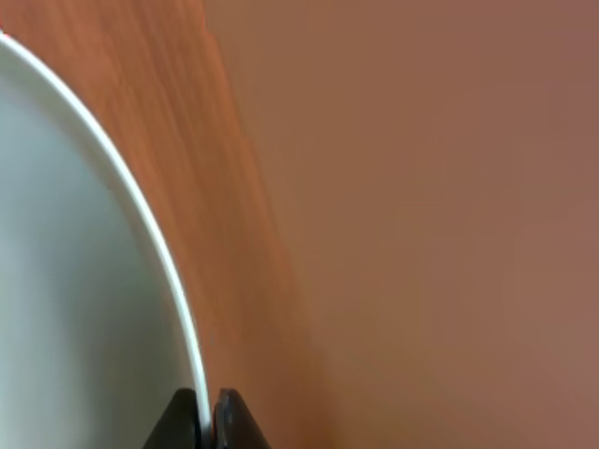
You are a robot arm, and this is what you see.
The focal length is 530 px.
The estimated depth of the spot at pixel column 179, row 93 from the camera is 42.2 cm.
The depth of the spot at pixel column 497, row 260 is 45.6 cm.
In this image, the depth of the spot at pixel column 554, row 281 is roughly 44.4 cm.
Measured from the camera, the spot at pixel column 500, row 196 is 43.0 cm away.
